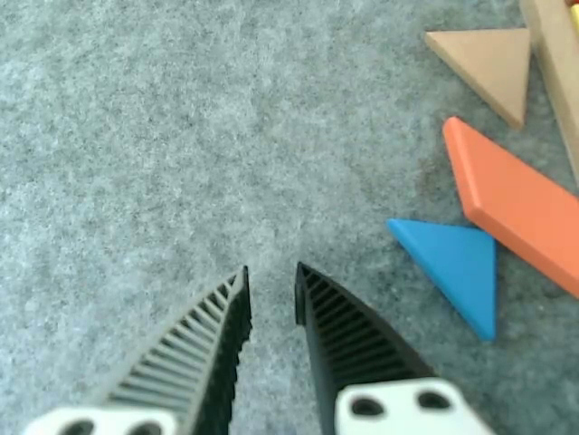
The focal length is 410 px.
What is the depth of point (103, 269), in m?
0.148
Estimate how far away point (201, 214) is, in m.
0.147
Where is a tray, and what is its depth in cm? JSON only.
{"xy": [556, 54], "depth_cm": 13.1}
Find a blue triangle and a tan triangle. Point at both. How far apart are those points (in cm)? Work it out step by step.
Blue triangle: pixel (452, 266), depth ≈ 12.4 cm
Tan triangle: pixel (488, 59), depth ≈ 13.5 cm
Offset in the image plane ≈ 6.8 cm
Depth offset = 13.5 − 12.4 = 1.1 cm
Total distance = √(offset in the image plane² + depth offset²) = √(6.8² + 1.1²) = 6.9 cm
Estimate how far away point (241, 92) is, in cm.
15.2
